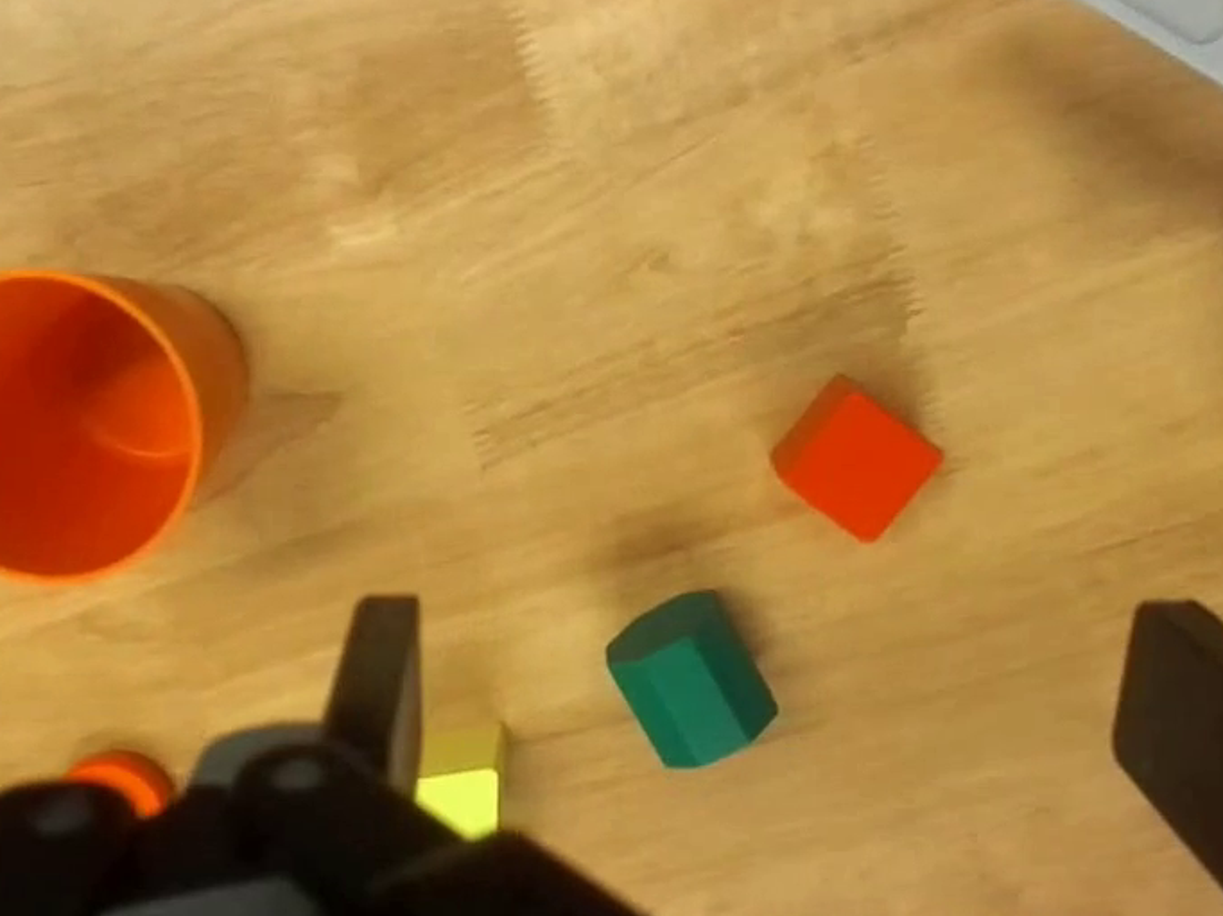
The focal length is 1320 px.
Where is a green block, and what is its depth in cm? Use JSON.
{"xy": [696, 682], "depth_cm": 36.8}
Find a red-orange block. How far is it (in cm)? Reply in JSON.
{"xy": [859, 458], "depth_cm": 35.9}
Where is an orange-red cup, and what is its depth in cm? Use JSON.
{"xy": [212, 361], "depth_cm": 34.1}
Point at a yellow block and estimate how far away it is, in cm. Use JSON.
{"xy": [459, 777], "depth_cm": 38.2}
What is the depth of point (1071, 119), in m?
0.363
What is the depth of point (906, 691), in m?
0.406
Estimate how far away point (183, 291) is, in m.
0.374
